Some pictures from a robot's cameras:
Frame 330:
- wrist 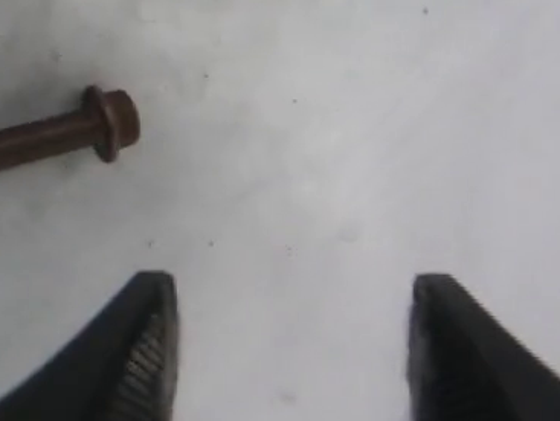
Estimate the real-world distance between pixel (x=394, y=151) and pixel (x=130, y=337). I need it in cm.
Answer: Roughly 20.4 centimetres.
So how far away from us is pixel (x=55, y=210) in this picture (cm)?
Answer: Roughly 20.7 centimetres.
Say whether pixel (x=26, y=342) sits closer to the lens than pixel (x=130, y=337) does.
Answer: No.
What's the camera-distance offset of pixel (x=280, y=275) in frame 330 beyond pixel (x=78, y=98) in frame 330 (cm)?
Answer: Roughly 7.7 centimetres.
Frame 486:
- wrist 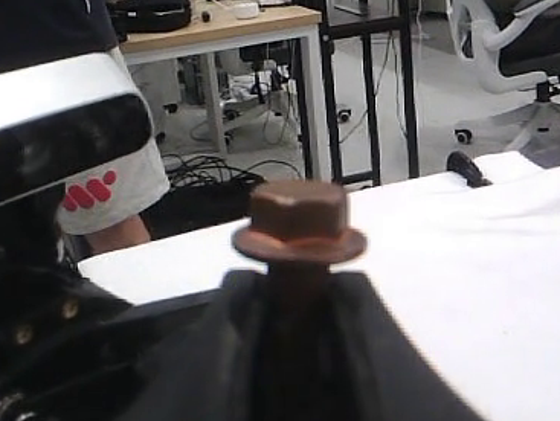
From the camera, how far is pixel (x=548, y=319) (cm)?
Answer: Roughly 54.2 centimetres.
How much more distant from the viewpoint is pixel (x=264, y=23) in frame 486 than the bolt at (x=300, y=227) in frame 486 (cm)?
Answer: Roughly 165.7 centimetres.
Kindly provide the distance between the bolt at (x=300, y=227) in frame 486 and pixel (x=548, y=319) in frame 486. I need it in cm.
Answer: Roughly 47.4 centimetres.
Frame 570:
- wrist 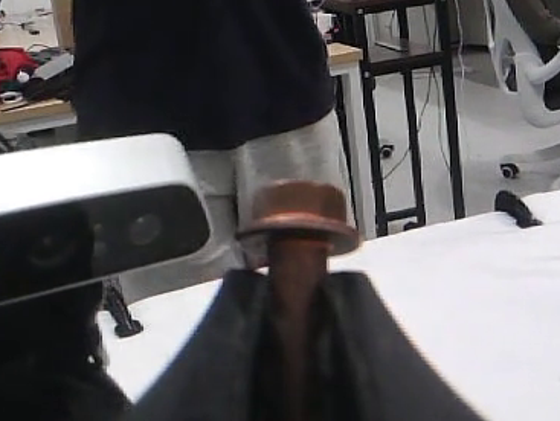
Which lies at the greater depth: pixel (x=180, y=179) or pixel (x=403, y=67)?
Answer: Pixel (x=403, y=67).
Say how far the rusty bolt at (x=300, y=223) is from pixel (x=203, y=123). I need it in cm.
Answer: Roughly 92.8 centimetres.
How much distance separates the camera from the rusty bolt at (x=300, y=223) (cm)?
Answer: Roughly 10.9 centimetres.
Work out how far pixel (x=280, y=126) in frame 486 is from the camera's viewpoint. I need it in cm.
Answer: Roughly 329.2 centimetres.
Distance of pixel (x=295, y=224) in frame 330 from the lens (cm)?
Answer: Roughly 26.7 centimetres.
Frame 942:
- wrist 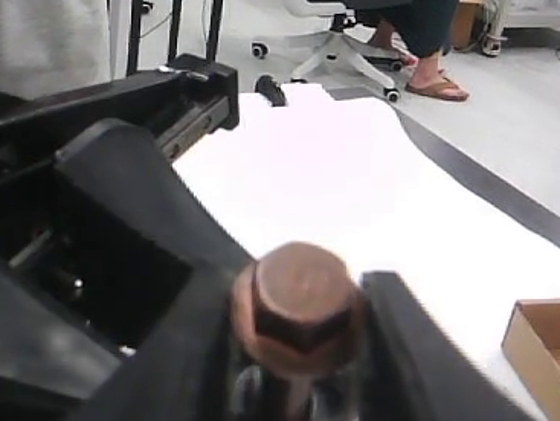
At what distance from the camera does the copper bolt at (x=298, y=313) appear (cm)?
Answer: Roughly 10.1 centimetres.
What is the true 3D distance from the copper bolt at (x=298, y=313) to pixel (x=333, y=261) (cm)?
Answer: Roughly 1.1 centimetres.
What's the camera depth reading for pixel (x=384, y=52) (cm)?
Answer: Roughly 310.9 centimetres.
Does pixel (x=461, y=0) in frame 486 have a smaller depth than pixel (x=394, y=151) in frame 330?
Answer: No.
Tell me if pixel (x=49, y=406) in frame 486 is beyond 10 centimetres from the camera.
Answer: Yes.
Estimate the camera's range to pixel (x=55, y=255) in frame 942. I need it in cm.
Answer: Roughly 17.1 centimetres.
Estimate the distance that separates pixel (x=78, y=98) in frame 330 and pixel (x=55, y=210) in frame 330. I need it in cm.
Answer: Roughly 3.2 centimetres.
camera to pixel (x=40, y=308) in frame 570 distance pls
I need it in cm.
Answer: Roughly 18.4 centimetres.
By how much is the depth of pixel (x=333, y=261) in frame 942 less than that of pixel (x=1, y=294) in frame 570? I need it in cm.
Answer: 5.6 centimetres.
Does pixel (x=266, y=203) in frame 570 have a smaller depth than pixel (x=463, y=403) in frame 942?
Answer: No.
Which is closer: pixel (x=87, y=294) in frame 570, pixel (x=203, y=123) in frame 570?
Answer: Pixel (x=87, y=294) in frame 570.
